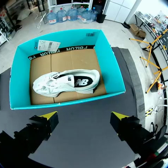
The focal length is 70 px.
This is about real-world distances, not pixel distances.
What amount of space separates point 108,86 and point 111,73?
6.4 cm

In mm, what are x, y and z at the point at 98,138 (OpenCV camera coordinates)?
(76, 280, 297)

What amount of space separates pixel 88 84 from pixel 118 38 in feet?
6.336

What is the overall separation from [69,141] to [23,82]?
1.200 feet

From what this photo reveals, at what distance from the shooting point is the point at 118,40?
4.850 feet

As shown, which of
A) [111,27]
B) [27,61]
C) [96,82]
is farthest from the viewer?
[111,27]

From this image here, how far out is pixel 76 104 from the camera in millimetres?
329

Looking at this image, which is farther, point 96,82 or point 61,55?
point 61,55

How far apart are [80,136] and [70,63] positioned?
1.222 ft

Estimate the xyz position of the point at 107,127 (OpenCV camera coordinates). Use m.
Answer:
(0.119, 0.220, 0.315)

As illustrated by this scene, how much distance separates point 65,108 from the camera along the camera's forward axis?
320 millimetres

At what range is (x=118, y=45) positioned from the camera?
4.683 ft

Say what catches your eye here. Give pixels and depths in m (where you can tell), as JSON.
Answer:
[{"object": "dark table", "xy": [83, 140], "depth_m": 0.289}, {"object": "white shoe", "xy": [67, 82], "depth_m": 0.254}, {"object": "paper tag", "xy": [47, 44], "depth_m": 0.282}, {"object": "teal shoebox", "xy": [20, 75]}]

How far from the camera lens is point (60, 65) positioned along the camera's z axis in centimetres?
35.9

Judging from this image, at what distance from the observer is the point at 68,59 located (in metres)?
0.370

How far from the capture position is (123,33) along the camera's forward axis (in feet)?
5.275

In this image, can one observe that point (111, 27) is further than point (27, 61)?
Yes

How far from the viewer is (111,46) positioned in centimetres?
139.5
